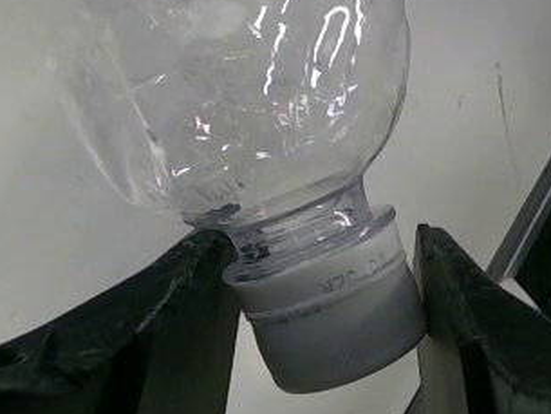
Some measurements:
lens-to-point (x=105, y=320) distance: 9.3 centimeters
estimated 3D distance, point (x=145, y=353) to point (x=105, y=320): 1.2 centimeters
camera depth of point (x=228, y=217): 12.7 centimeters
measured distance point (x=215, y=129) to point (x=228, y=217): 1.6 centimeters
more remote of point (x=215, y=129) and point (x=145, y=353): point (x=215, y=129)
